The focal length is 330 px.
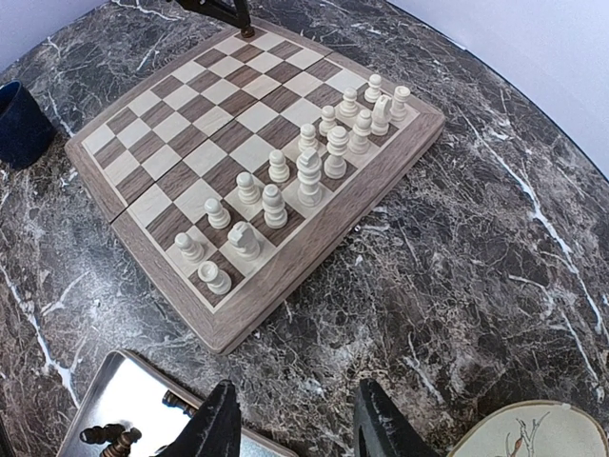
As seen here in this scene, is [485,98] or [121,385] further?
[485,98]

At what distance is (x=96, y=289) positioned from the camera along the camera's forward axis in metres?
0.25

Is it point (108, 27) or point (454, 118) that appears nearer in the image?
point (454, 118)

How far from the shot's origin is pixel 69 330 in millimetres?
233

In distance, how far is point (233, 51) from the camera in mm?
333

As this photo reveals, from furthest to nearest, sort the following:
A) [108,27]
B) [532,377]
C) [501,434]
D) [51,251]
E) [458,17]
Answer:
[108,27], [458,17], [51,251], [532,377], [501,434]

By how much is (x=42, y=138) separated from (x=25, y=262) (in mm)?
161

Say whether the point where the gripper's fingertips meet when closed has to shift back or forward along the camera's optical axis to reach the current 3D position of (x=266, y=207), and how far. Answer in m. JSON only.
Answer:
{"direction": "forward", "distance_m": 0.120}

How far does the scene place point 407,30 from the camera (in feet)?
1.25

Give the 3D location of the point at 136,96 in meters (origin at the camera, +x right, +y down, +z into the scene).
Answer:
(-0.177, -0.147, 0.312)

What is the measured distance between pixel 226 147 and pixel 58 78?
0.39 m

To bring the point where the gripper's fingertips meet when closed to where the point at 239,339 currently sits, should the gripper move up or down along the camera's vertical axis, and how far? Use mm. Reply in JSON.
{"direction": "down", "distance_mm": 24}

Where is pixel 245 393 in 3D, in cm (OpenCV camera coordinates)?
(-3.7, 11.8, 21.3)

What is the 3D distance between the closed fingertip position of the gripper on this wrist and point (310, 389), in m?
0.13

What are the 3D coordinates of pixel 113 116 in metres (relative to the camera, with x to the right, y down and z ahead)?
(-0.197, -0.122, 0.302)

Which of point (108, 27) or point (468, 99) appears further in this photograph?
point (108, 27)

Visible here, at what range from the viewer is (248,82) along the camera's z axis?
0.31 m

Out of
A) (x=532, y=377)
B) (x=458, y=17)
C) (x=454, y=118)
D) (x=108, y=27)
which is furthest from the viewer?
(x=108, y=27)

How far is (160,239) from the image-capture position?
23.8cm

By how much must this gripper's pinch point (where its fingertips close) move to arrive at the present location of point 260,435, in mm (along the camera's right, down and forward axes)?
(-25, 92, 103)

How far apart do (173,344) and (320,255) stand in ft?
0.43

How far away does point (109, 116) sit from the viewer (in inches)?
11.92

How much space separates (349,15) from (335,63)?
0.538ft

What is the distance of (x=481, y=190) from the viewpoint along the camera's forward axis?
0.27 metres

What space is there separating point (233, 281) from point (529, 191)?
0.29 metres

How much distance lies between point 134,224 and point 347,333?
0.617 ft

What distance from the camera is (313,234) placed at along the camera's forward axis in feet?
0.77
